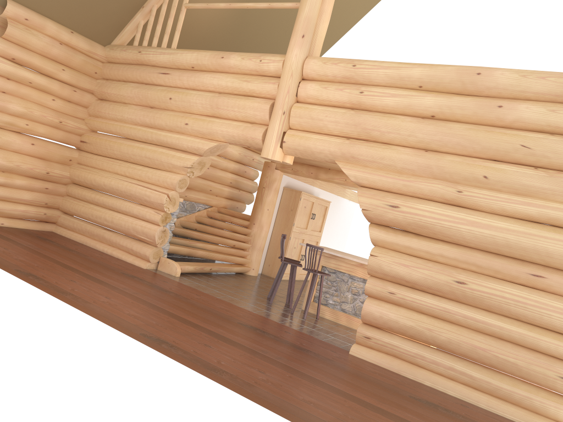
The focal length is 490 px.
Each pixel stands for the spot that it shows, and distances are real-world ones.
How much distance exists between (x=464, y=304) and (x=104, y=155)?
26.8ft

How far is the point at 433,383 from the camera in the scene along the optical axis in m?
6.53

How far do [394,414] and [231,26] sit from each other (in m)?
10.4

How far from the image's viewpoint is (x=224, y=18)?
12229 millimetres

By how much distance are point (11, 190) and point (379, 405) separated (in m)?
8.66

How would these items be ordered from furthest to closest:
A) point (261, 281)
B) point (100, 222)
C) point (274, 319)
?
point (261, 281), point (100, 222), point (274, 319)

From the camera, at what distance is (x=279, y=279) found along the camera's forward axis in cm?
938

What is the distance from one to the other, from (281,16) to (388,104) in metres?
6.82

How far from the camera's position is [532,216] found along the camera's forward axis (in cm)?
632

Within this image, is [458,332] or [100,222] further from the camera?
[100,222]

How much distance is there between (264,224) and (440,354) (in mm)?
6524

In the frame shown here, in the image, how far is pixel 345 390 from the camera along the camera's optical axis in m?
5.50

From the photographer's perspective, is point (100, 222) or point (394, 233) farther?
point (100, 222)

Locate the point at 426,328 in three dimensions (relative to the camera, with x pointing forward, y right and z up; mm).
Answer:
(6704, 2000, -1614)

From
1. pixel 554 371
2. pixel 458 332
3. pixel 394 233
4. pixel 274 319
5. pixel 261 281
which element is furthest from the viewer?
pixel 261 281

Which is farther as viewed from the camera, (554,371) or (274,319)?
(274,319)

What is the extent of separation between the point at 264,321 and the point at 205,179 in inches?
214

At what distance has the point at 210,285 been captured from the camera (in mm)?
9617

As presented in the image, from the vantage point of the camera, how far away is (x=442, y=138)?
6989 millimetres

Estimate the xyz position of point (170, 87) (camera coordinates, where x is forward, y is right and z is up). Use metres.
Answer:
(10.04, -2.28, 2.54)

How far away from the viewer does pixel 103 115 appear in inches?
428

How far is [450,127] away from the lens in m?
6.95

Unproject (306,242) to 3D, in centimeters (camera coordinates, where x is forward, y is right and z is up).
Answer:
(1361, 70, -87)
